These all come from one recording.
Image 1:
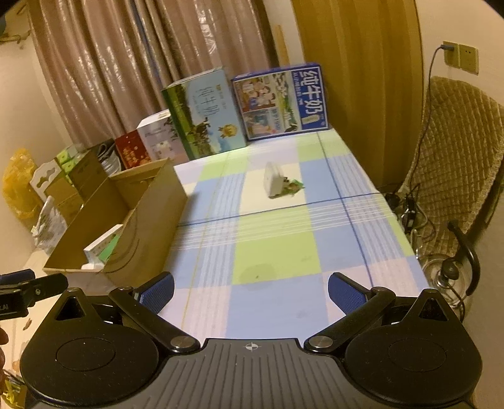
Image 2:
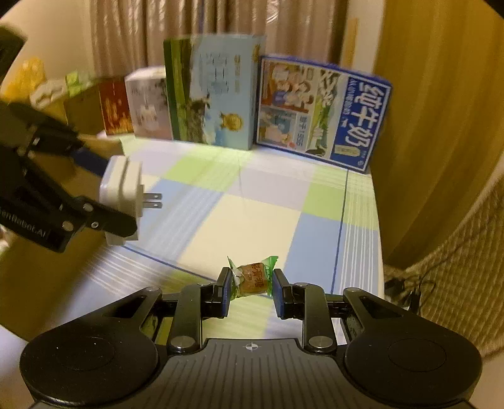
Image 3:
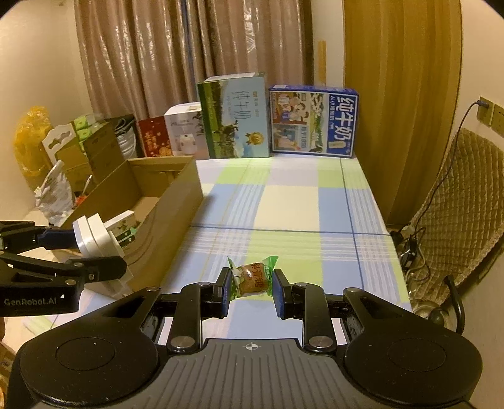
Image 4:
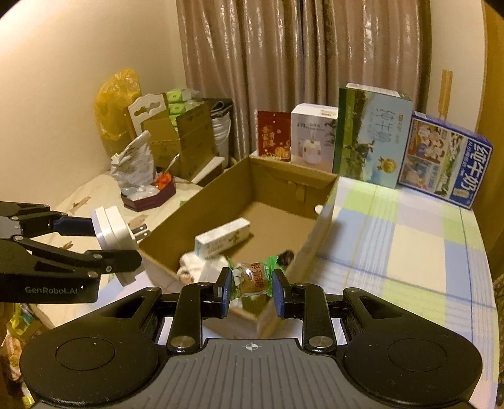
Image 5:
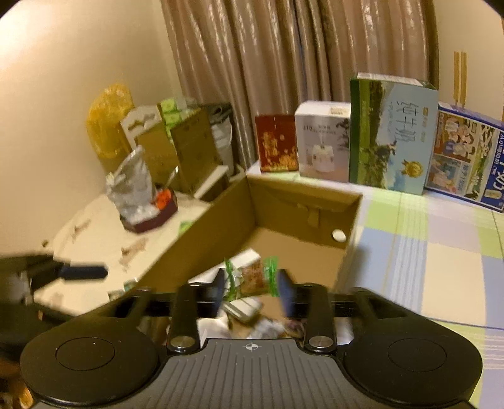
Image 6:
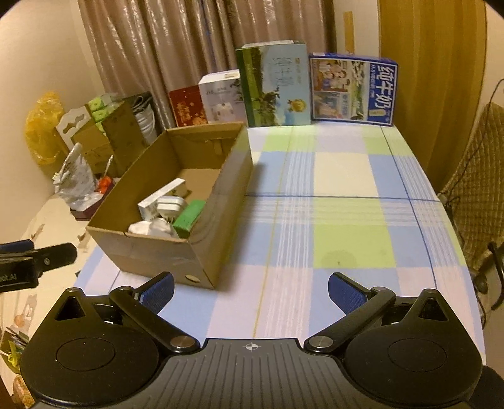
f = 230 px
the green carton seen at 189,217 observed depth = 326 millimeters
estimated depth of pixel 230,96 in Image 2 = 466 millimeters
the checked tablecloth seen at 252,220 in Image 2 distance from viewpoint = 395 millimeters
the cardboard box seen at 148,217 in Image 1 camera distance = 428 millimeters
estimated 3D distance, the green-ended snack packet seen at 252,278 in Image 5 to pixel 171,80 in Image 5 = 2070 millimeters
